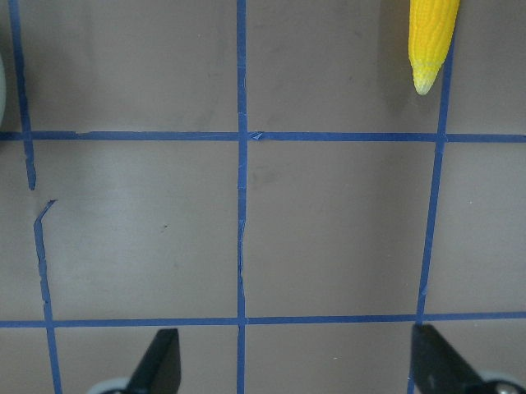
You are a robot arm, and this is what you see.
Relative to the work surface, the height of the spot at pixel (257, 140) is 0.0 inches.
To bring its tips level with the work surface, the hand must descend 12.0 inches.
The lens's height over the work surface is 17.6 inches.
